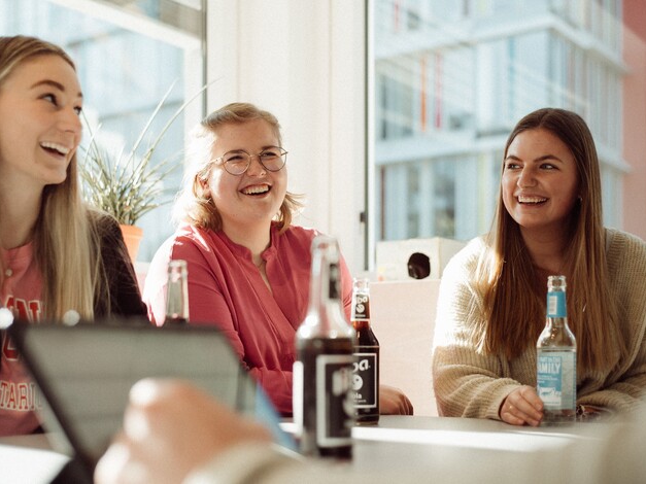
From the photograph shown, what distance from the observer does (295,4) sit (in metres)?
3.28

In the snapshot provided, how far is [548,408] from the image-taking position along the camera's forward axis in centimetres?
146

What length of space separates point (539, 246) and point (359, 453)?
4.31 ft

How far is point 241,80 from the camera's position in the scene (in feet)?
11.1

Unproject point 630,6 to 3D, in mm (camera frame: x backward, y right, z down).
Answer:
(-2923, 1063, -817)

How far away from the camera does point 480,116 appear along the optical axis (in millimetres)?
3189

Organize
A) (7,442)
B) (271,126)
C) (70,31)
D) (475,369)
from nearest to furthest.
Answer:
(7,442)
(475,369)
(271,126)
(70,31)

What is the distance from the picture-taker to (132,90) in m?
3.07

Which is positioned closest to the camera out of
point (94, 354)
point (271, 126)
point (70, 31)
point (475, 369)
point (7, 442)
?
point (94, 354)

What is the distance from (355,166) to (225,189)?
1.21m

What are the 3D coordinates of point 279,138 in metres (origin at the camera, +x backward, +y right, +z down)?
(-2.32, -0.12, -0.29)

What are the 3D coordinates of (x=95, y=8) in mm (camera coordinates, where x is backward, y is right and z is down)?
(-2906, -811, -832)

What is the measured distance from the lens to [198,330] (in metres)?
0.93

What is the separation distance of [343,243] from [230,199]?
117 cm

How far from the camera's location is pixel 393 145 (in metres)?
3.37

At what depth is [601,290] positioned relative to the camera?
1970 mm

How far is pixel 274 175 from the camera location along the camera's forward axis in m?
2.23

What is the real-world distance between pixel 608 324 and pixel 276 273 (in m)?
0.82

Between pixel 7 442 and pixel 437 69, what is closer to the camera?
pixel 7 442

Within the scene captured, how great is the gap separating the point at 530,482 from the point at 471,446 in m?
0.78

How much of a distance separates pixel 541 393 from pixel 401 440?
1.42 ft

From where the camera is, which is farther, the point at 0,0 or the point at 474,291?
the point at 0,0

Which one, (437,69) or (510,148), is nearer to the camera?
(510,148)
